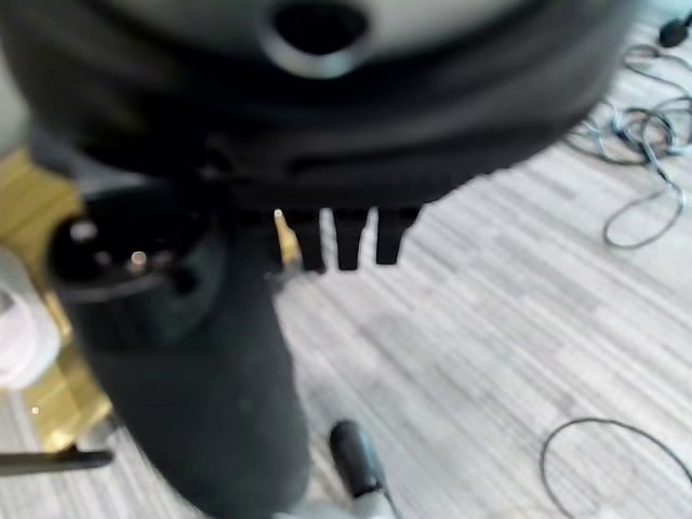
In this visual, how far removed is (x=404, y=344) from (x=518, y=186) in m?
0.430

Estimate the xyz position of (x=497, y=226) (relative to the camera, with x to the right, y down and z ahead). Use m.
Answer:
(0.316, -0.089, 0.676)

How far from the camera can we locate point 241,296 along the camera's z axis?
0.069m

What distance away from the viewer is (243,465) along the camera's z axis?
8.2cm

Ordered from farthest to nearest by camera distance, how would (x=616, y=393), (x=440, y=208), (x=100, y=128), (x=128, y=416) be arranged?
1. (x=440, y=208)
2. (x=616, y=393)
3. (x=128, y=416)
4. (x=100, y=128)

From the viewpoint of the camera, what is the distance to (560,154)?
2.371ft

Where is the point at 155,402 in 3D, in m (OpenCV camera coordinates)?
(-0.039, 0.027, 0.066)

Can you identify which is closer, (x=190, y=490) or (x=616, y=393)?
(x=190, y=490)

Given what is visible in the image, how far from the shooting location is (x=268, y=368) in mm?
78

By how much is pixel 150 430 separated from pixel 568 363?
2.119 feet

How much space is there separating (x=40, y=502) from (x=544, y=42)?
88.0 centimetres

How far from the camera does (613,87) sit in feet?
2.509

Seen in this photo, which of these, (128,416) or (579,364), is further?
(579,364)

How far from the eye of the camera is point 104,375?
0.208 feet

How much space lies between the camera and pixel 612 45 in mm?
47

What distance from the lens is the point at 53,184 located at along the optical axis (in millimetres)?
446

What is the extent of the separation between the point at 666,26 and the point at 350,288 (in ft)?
3.266

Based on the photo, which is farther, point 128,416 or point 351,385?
point 351,385

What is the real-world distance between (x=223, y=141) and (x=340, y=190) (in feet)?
0.072

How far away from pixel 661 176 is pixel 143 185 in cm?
92.9

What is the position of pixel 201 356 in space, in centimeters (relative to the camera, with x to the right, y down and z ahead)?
(-2.8, 1.7, 6.4)

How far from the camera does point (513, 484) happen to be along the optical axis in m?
0.486

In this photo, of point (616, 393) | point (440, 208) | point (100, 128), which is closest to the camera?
point (100, 128)
